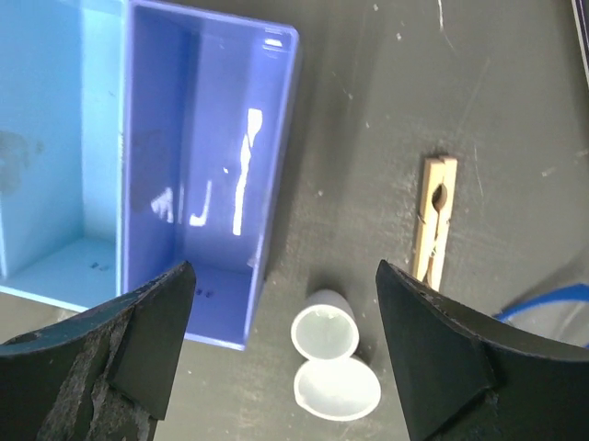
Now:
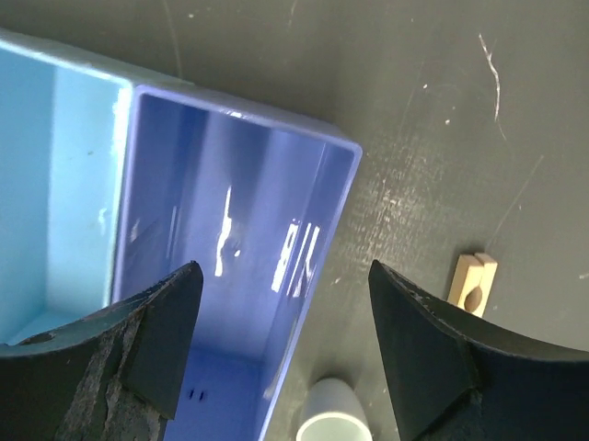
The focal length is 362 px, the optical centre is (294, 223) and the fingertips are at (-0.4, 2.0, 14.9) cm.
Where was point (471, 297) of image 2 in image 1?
[437, 195]
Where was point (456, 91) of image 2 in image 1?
[403, 8]
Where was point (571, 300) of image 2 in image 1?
[538, 199]
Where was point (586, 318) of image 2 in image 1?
[555, 216]
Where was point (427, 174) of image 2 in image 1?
[387, 86]
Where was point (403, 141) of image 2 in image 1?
[363, 58]
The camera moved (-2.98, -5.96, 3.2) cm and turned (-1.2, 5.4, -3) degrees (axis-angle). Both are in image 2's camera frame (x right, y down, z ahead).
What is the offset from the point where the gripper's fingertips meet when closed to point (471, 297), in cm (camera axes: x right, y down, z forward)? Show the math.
In image 1: (437, 195)
Lens distortion: small
Without the rotation = (437, 195) rotated by (1.2, -5.4, 3) degrees = (400, 195)
Shift in y = 195 − 297 = -102 px
Pixels from centre = 195 − 223 = -28 px
Depth = (focal length × move down − pixels from centre × move ahead) ÷ shift = (362 × (-5.96) − (-28) × 3.2) ÷ (-102) = (-2157.52 − (-89.6)) ÷ (-102) = -2067.92 ÷ (-102) = 20.3 cm
Right of the camera = (x − centre x) × depth ÷ focal length = (471 − 294) × 20.3 ÷ 362 = 9.9 cm
Down from the camera = (y − centre y) × depth ÷ focal length = (297 − 223) × 20.3 ÷ 362 = 4.1 cm
Offset = (right, down, depth) − fingertips = (9.9, 4.1, 20.3) − (-0.4, 2.0, 14.9) = (10.3, 2.1, 5.4) cm
Between the fingers? no
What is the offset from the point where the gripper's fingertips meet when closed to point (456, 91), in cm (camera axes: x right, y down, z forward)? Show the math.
In image 1: (403, 8)
Lens distortion: small
Without the rotation = (403, 8) rotated by (1.2, -5.4, 3) degrees = (379, 8)
Shift in y = 8 − 91 = -83 px
Pixels from centre = 8 − 223 = -215 px
Depth = (focal length × move down − pixels from centre × move ahead) ÷ shift = (362 × (-5.96) − (-215) × 3.2) ÷ (-83) = (-2157.52 − (-688)) ÷ (-83) = -1469.52 ÷ (-83) = 17.7 cm
Right of the camera = (x − centre x) × depth ÷ focal length = (456 − 294) × 17.7 ÷ 362 = 7.9 cm
Down from the camera = (y − centre y) × depth ÷ focal length = (91 − 223) × 17.7 ÷ 362 = -6.5 cm
Offset = (right, down, depth) − fingertips = (7.9, -6.5, 17.7) − (-0.4, 2.0, 14.9) = (8.3, -8.5, 2.8) cm
Between the fingers? no
